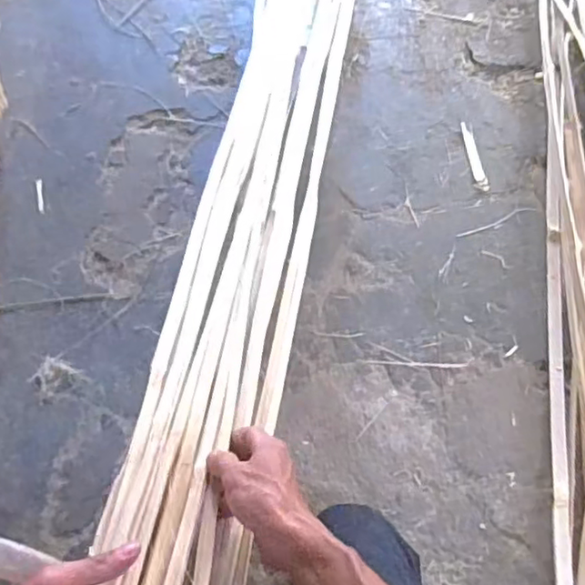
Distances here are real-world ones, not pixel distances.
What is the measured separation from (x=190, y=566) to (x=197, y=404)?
0.133m

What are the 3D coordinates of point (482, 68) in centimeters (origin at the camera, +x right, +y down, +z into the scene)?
(36.0, -42.2, 109.2)

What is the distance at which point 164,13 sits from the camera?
1114 mm

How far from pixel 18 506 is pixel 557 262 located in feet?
2.627

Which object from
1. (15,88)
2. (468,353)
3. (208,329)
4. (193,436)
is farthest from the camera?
(15,88)

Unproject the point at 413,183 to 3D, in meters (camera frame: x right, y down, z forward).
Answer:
(0.202, -0.180, 0.971)

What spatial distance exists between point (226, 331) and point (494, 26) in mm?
900

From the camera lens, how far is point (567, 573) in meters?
0.673

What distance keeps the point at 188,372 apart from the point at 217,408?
0.144 ft

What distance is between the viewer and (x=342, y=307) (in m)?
0.871

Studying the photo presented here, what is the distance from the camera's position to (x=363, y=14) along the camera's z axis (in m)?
1.130

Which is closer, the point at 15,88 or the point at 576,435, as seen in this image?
the point at 576,435

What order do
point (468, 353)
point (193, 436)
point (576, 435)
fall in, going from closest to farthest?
1. point (193, 436)
2. point (576, 435)
3. point (468, 353)

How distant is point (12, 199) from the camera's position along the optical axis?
940 millimetres

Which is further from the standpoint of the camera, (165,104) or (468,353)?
(165,104)

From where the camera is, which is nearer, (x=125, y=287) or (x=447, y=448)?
(x=447, y=448)

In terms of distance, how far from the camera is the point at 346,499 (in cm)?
75.4

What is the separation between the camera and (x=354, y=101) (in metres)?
1.033

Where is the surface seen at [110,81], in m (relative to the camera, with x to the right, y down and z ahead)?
(-0.297, -0.352, 1.043)

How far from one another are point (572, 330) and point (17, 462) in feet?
2.458

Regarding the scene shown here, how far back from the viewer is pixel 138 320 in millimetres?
851

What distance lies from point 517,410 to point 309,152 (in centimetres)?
46.6

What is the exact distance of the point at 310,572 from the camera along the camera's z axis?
1.276 feet
